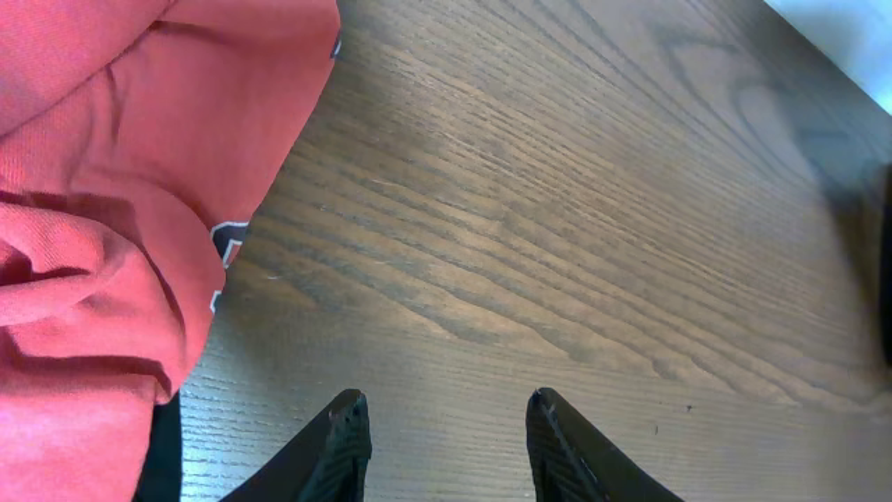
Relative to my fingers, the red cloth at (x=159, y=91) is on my left.
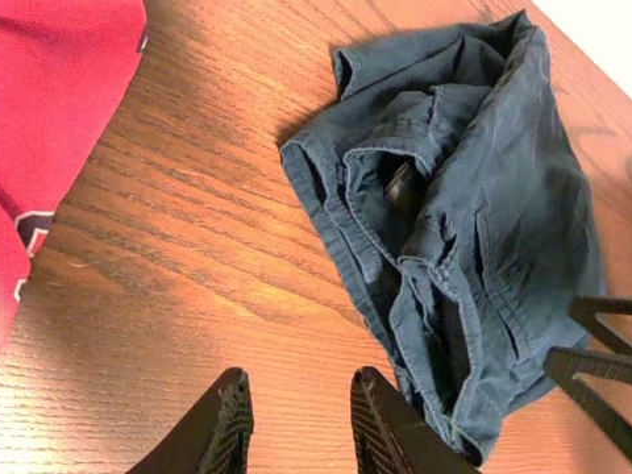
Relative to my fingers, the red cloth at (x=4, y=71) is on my left.
